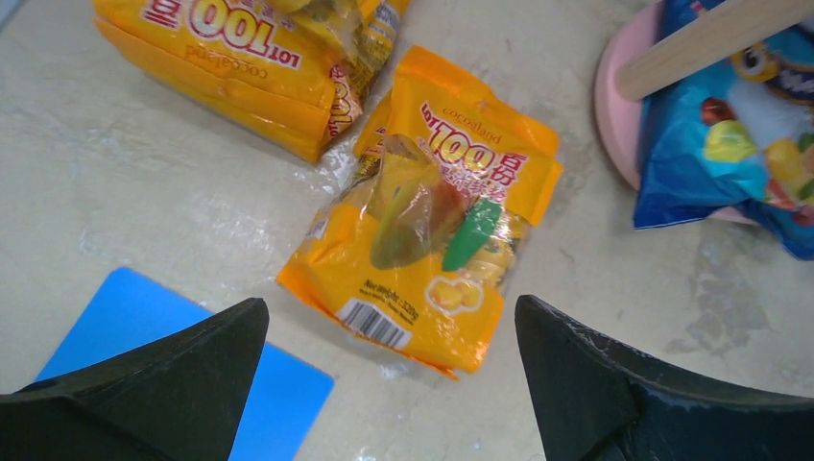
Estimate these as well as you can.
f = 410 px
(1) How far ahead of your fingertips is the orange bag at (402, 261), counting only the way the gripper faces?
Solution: 6 centimetres forward.
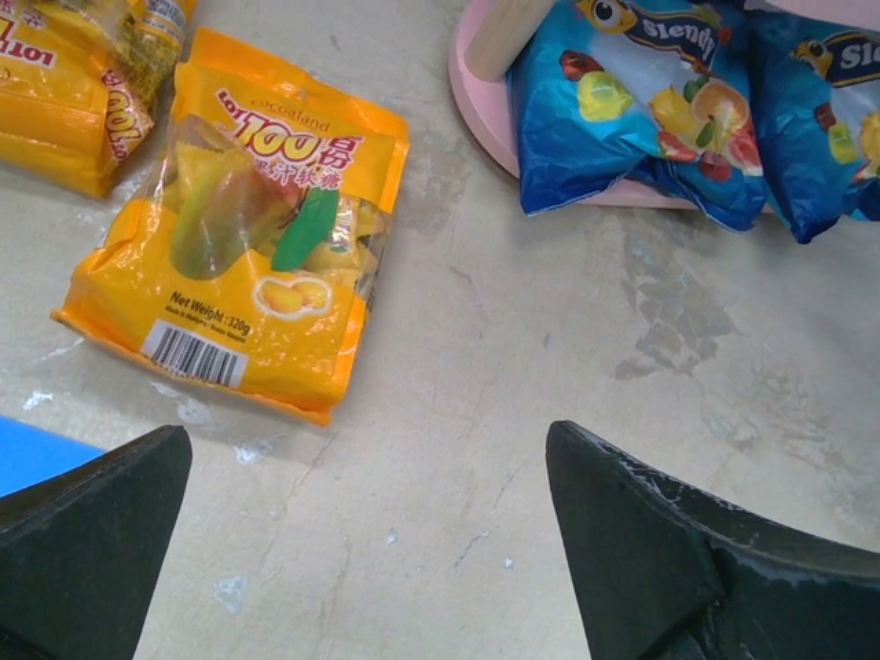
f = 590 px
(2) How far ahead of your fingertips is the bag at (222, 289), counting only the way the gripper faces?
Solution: 11 centimetres forward.
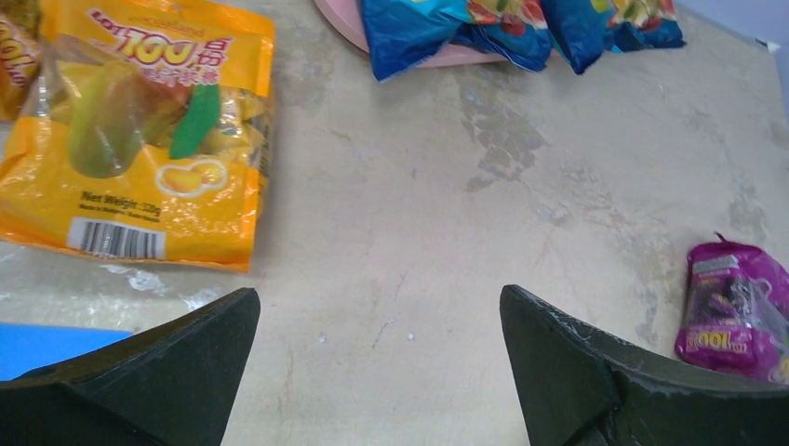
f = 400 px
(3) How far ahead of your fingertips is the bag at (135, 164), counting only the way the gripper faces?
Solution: 9 centimetres forward.
